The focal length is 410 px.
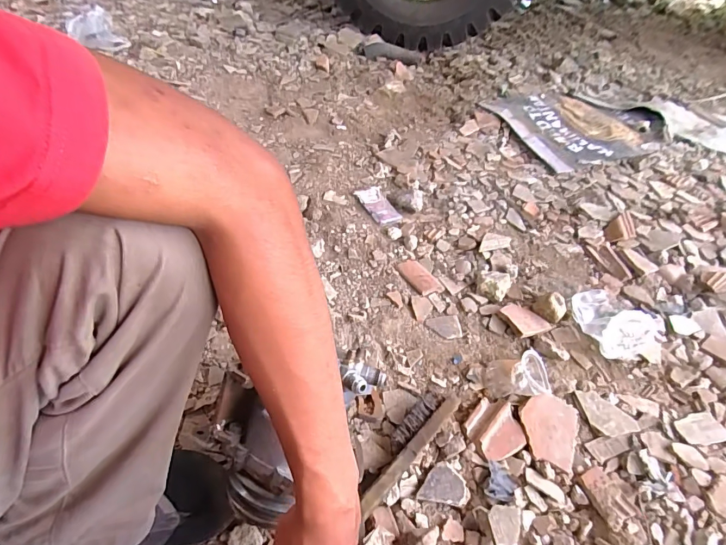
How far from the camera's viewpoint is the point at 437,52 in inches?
62.57

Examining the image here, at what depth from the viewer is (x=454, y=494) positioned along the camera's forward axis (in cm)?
54.9

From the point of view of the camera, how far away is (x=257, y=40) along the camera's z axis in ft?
4.95

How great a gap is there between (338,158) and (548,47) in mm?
1239

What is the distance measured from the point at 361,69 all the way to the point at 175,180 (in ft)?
4.40

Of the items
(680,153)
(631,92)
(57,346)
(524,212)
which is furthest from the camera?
(631,92)

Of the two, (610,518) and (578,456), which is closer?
(610,518)

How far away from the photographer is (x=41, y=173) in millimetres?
170

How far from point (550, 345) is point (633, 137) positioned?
0.89 meters

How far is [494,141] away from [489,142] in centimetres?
1.7

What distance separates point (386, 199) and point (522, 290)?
36.4cm

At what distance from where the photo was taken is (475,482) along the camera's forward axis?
573 millimetres

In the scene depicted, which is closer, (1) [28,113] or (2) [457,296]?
(1) [28,113]

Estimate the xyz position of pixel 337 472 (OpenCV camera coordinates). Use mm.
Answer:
(-19, 152, 310)

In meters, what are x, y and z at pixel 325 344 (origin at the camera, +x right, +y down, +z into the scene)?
(-0.027, 0.052, 0.296)

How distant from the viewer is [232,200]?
9.07 inches

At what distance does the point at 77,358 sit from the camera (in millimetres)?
228

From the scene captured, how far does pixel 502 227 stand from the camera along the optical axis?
3.087 ft

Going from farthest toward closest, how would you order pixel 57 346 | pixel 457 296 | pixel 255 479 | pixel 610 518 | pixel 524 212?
pixel 524 212, pixel 457 296, pixel 610 518, pixel 255 479, pixel 57 346

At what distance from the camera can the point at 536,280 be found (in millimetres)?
823

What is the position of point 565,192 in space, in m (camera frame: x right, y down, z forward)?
(0.498, -0.194, 1.028)

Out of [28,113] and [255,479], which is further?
[255,479]

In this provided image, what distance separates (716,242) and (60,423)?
1215 mm
